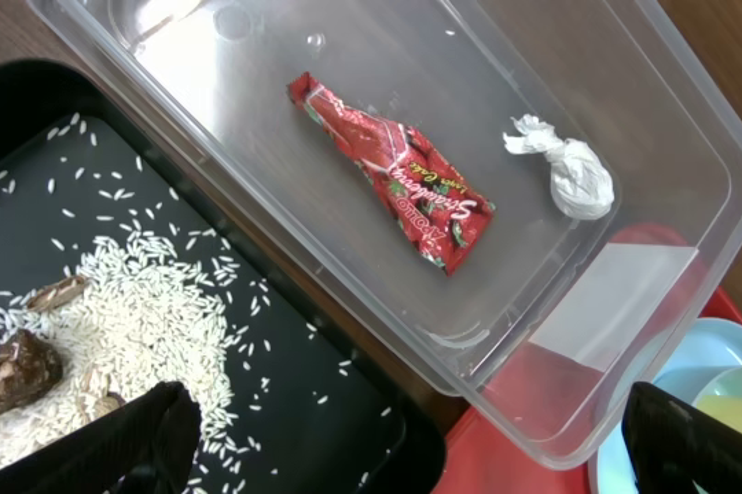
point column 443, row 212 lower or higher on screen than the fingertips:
higher
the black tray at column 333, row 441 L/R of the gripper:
left
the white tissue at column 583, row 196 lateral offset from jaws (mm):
right by 104
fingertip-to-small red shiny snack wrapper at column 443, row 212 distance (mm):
175
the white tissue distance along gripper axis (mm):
185
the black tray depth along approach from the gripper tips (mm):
105
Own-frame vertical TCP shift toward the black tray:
down
